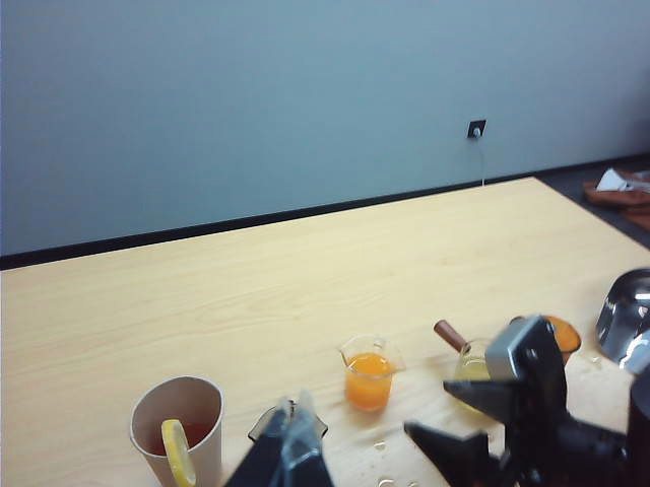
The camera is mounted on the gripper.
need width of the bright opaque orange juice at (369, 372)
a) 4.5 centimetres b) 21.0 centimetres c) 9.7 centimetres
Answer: a
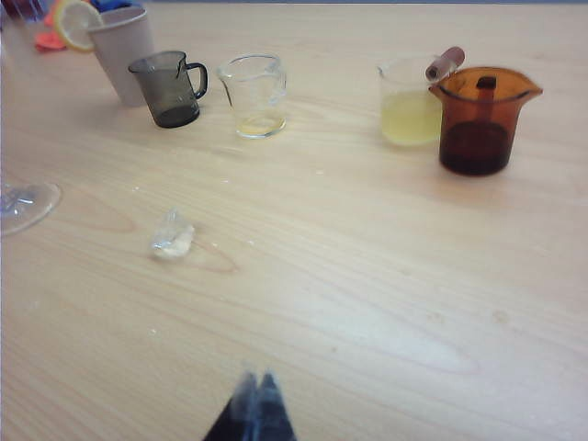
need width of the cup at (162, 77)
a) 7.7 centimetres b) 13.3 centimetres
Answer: a
